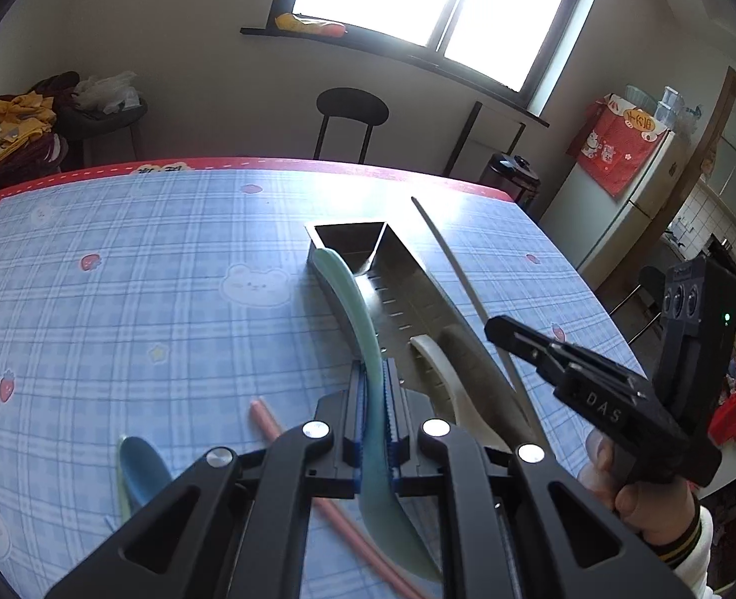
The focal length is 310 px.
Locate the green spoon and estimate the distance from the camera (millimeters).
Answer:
(351, 298), 120 millimeters

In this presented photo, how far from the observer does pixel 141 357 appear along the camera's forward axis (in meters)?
0.19

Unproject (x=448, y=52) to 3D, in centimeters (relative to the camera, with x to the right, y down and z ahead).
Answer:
(36.8, -113.0, 104.0)

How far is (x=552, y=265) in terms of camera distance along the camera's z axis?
476 mm

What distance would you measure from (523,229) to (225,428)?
1.902ft

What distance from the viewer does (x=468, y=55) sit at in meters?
1.06

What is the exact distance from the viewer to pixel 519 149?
4.661 ft

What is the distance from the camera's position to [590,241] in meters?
1.40

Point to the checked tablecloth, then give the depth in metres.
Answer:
(121, 253), 0.237 metres

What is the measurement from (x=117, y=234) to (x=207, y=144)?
0.92 m

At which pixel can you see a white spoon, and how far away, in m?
[440, 368], 0.241 m

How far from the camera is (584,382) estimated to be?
0.11 m

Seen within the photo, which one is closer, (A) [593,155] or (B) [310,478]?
(B) [310,478]

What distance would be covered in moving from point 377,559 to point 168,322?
0.769 feet

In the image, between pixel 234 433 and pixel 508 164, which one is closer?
pixel 234 433

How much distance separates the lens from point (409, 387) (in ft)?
0.80

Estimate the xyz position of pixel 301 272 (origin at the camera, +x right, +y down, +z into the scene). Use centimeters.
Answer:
(-6.5, -2.6, 29.5)

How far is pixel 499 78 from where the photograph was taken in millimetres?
1198

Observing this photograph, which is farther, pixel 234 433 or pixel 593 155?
pixel 593 155

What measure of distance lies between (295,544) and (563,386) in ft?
0.45

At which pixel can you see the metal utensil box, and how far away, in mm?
(371, 273), 323 mm
